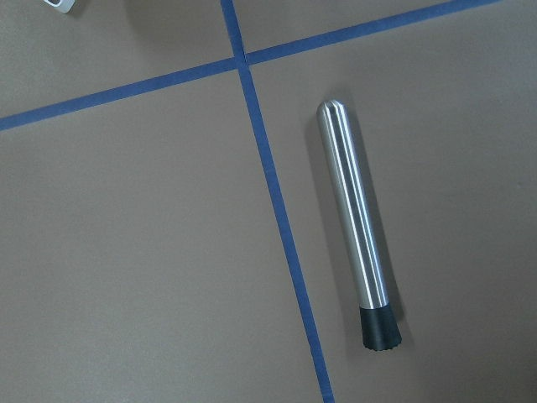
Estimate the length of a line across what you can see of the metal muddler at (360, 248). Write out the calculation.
Real span ≈ 20.7 cm
Opposite edges: (325, 101), (384, 349)
Span in pixels = √((384 − 325)² + (349 − 101)²) = 255 px
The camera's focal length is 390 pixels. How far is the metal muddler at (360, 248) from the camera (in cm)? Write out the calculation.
Depth = focal length × real span ÷ span in pixels = 390 × 20.7 ÷ 255 = 31.7 cm
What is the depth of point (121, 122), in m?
0.326
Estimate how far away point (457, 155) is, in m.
0.333
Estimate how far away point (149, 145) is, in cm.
32.8
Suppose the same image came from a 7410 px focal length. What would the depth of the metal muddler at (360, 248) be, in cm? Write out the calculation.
Depth = focal length × real span ÷ span in pixels = 7410 × 20.7 ÷ 255 = 601.5 cm
